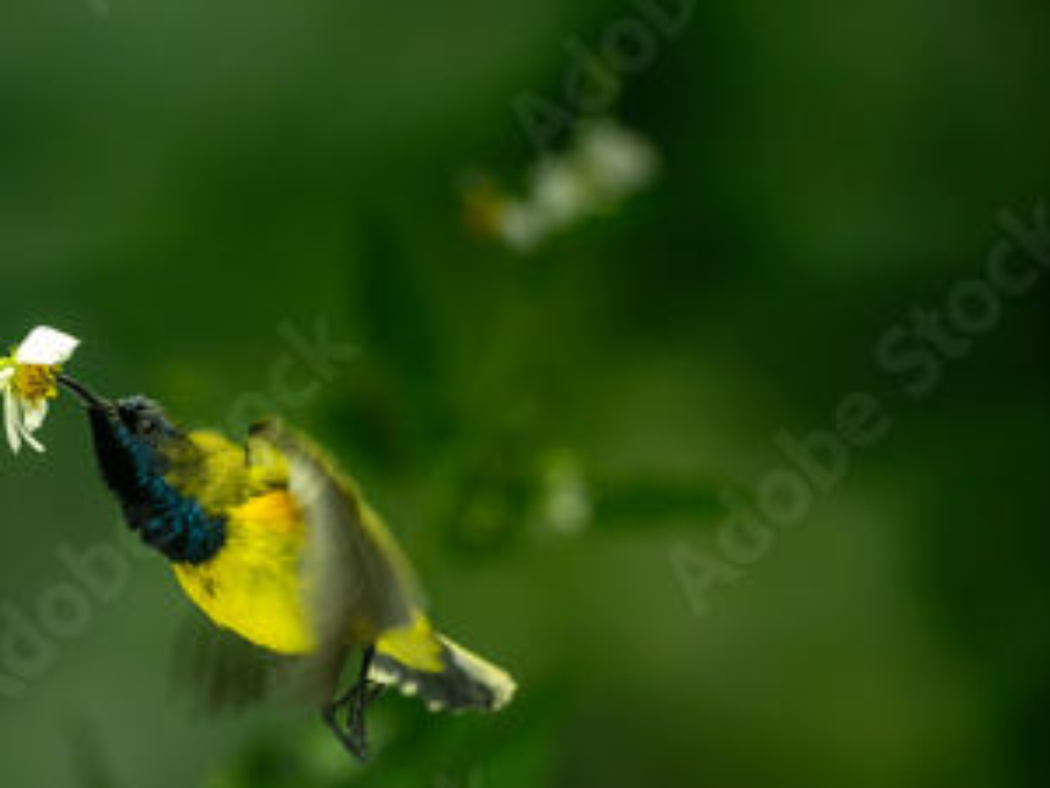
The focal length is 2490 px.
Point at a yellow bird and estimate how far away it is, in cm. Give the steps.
Position in the image: (285, 558)
Edge pixels: (61, 376), (495, 709)
Span in pixels = sqrt((495 - 61)**2 + (709 - 376)**2) = 547 px
Real span ~ 10.6 cm
Distance from the camera = focal length * real span / span in pixels = 2490 * 10.6 / 547 = 48.3 cm
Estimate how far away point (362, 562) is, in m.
0.465
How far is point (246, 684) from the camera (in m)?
0.507
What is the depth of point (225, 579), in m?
0.487
